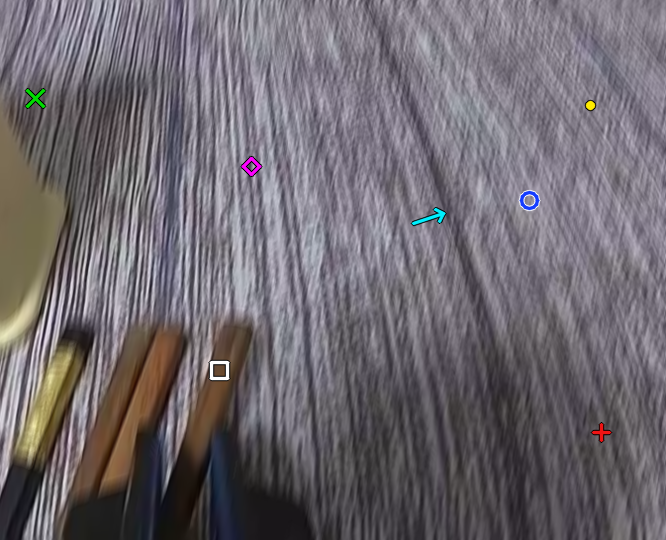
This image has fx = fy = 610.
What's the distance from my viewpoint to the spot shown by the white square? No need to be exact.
14 cm
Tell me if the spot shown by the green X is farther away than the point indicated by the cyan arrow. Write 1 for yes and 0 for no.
1
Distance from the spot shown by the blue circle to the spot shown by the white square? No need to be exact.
10 cm
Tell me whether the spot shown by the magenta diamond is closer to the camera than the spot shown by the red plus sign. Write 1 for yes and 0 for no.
0
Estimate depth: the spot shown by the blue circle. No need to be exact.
18 cm
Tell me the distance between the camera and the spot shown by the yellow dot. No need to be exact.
20 cm
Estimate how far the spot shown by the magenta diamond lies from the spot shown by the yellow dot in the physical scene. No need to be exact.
12 cm
